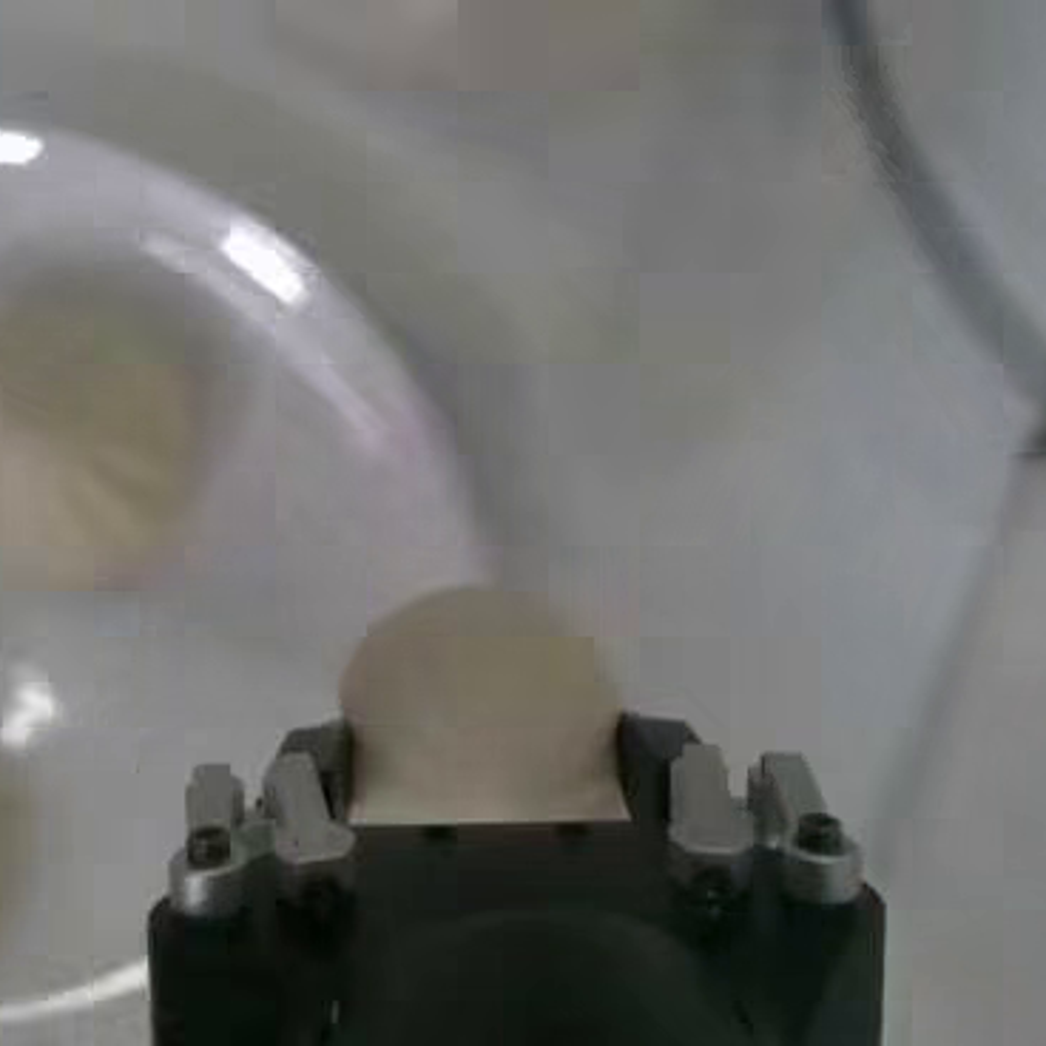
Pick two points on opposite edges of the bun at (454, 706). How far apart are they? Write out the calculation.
Actual size ≈ 6.9 cm
Endpoints: (343, 711), (621, 701)
Size in pixels = √((621 - 343)² + (711 - 701)²) = 278 px
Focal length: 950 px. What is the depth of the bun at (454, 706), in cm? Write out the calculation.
Depth = focal length · actual size / size in pixels = 950 · 6.9 / 278 = 23.6 cm
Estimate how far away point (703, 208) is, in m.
0.35
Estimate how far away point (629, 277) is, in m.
0.34
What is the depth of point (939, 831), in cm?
38.4
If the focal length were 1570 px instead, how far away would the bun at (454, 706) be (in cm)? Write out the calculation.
Depth = focal length · actual size / size in pixels = 1570 · 6.9 / 278 = 39.0 cm
